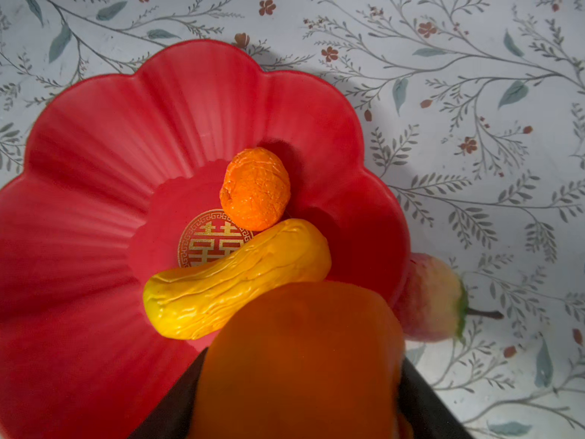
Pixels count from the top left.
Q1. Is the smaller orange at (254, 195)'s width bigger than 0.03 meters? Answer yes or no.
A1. yes

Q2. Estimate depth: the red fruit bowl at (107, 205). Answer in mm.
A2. 187 millimeters

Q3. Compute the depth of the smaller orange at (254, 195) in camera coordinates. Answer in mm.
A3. 155 millimeters

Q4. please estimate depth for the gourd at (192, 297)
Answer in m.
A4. 0.146 meters

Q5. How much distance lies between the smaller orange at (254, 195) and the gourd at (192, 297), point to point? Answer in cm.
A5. 6.6 centimeters

